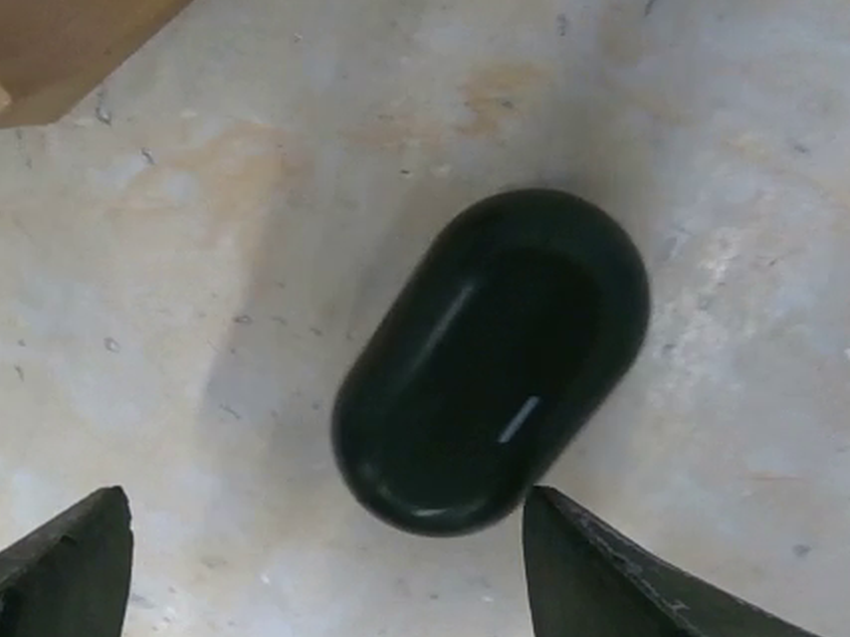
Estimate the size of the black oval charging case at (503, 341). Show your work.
Real span ≈ 6.4 cm
Edges: (372, 512), (602, 213)
Span in pixels = √((602 - 372)² + (512 - 213)²) = 377 px
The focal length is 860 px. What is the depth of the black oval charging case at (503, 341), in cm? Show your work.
Distance = focal length × real span / span in pixels = 860 × 6.4 / 377 = 14.6 cm
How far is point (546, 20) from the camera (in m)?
0.143
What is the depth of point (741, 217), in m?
0.149
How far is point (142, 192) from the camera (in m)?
0.165
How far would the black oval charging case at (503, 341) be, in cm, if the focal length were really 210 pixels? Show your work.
Distance = focal length × real span / span in pixels = 210 × 6.4 / 377 = 3.6 cm
